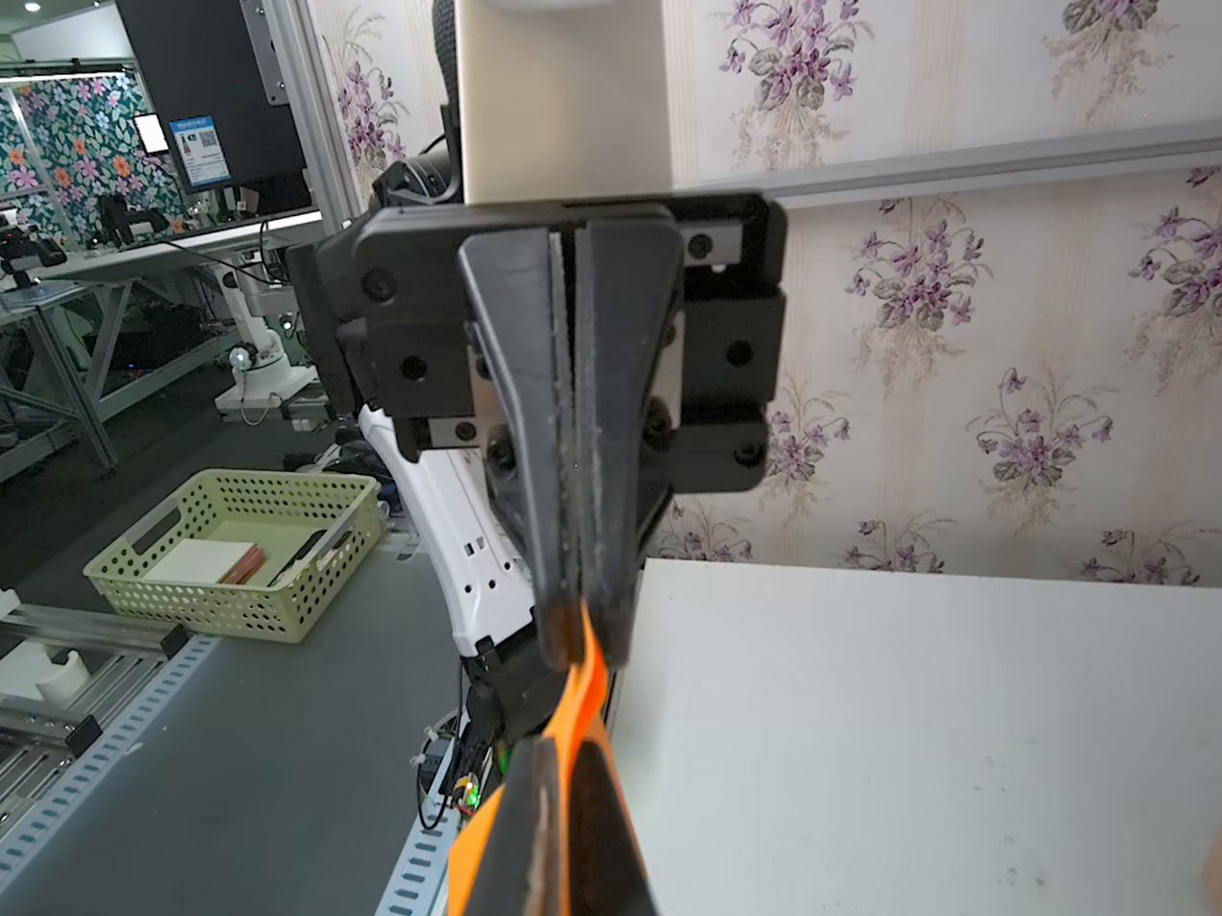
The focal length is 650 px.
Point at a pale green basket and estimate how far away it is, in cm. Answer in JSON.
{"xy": [265, 508], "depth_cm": 92.4}
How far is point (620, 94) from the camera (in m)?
0.146
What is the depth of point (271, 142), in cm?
80.0
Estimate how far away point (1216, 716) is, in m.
0.509
